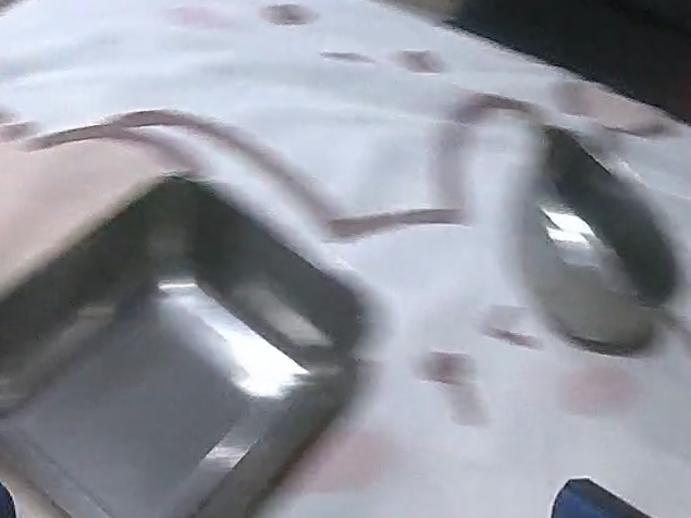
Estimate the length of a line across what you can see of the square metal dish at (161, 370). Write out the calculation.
True size ≈ 11.5 cm
Edge pixels: (50, 262), (283, 469)
Size in pixels = √((283 - 50)² + (469 - 262)²) = 312 px
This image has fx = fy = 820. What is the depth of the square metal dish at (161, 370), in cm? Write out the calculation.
Distance = focal length × true size / size in pixels = 820 × 11.5 / 312 = 30.2 cm
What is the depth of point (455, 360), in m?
0.358
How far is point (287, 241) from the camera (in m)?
0.312
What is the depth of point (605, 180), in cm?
41.4
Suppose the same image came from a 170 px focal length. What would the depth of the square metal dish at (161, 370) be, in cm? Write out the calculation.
Distance = focal length × true size / size in pixels = 170 × 11.5 / 312 = 6.3 cm
